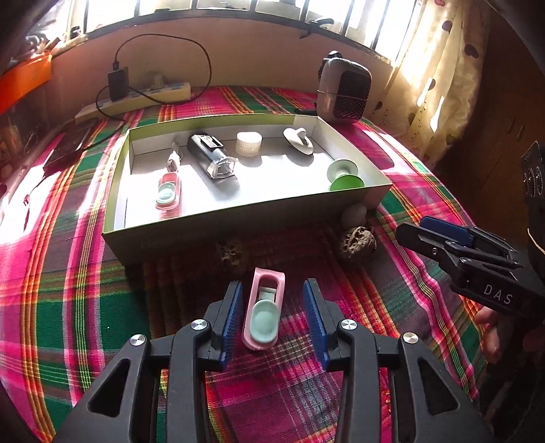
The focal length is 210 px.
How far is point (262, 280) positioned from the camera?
115mm

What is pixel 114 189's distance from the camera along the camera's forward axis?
11.9cm

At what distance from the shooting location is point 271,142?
0.804ft

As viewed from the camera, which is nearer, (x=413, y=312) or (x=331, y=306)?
(x=331, y=306)

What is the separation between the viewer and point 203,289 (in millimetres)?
123

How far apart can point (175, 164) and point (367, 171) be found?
195 millimetres

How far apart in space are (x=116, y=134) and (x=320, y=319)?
344 millimetres

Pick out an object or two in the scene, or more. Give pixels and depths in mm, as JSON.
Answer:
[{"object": "white round jar", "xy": [249, 143], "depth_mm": 207}, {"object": "white hook", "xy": [299, 140], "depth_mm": 224}, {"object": "wrinkled brown walnut-like shell", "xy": [358, 243], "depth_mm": 139}, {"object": "green spool", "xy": [345, 179], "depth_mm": 175}, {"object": "shallow white cardboard box", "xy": [238, 218], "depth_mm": 129}, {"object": "matching pink holder", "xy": [169, 191], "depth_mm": 136}]

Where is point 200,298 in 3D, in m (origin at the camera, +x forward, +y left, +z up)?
(0.119, 0.044, -0.041)

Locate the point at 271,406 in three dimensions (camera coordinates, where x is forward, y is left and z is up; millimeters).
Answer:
(85, 1, -95)

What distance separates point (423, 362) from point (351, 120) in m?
0.417

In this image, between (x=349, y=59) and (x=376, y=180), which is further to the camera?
(x=349, y=59)

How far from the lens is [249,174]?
0.199m

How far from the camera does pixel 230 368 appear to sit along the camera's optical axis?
0.096 meters

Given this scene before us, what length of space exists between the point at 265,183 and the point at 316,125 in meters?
0.138

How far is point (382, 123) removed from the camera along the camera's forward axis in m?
0.653

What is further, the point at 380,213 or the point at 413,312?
the point at 380,213

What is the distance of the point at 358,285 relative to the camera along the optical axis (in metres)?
0.144
